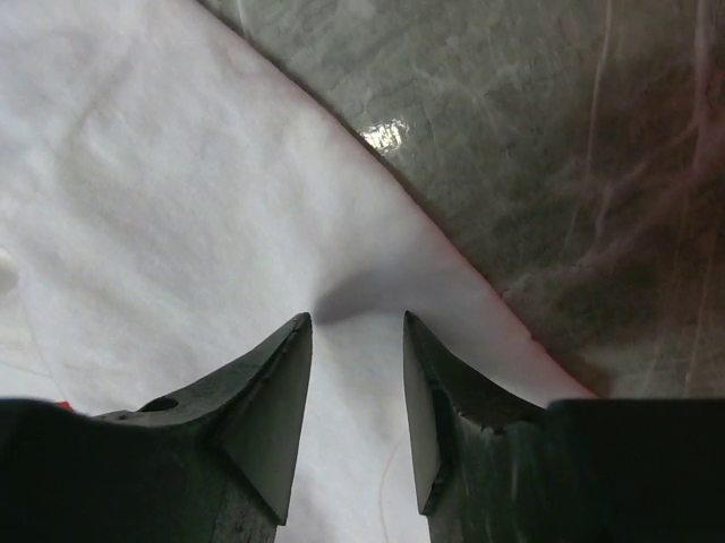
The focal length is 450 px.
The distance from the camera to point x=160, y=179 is 0.157 m.
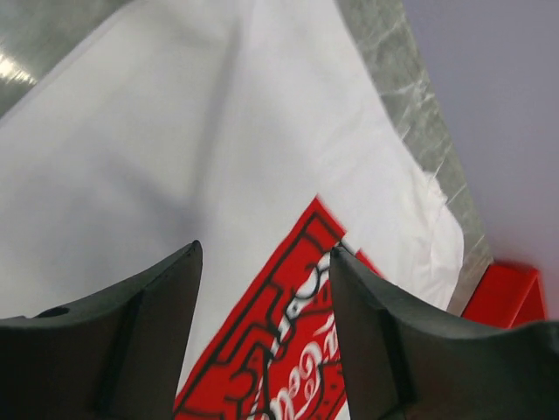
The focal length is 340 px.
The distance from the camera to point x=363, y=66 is 0.331 m.
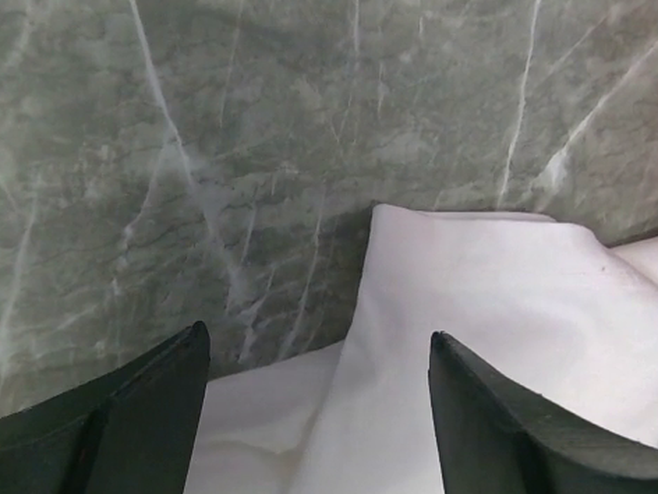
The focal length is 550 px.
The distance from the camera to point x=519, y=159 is 0.216 m.
